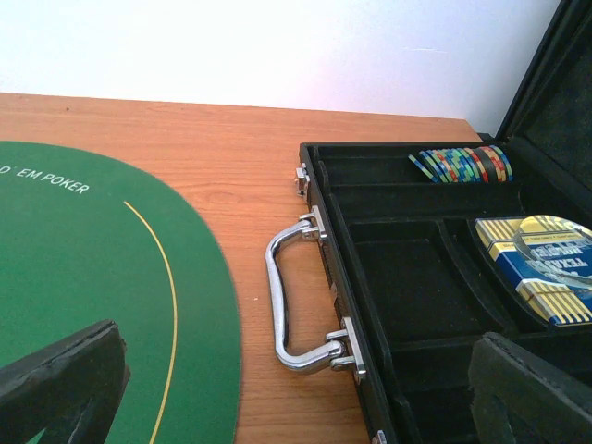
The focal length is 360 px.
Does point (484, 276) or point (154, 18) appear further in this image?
point (154, 18)

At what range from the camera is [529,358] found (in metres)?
0.074

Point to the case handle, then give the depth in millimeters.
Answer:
(277, 298), 222 millimeters

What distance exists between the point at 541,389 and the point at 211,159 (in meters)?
0.329

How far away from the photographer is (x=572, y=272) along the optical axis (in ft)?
0.750

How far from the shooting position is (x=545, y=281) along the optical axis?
0.228m

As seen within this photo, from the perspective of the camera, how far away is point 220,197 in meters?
0.310

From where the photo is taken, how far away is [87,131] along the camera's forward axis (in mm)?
380

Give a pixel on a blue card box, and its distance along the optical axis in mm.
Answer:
(536, 265), 236 mm

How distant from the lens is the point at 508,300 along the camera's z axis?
22.1 centimetres

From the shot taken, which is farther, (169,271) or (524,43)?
(524,43)

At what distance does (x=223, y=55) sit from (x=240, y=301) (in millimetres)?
303

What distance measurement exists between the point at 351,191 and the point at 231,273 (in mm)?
107

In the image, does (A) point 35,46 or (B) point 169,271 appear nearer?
(B) point 169,271

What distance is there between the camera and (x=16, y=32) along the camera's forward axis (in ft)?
1.291

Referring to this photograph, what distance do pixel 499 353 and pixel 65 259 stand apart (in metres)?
0.261

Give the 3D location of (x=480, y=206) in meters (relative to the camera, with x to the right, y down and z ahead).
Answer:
(0.148, -0.012, 0.291)

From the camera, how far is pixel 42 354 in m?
0.070

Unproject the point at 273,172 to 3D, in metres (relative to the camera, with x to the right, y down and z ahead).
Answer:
(-0.022, -0.046, 0.345)
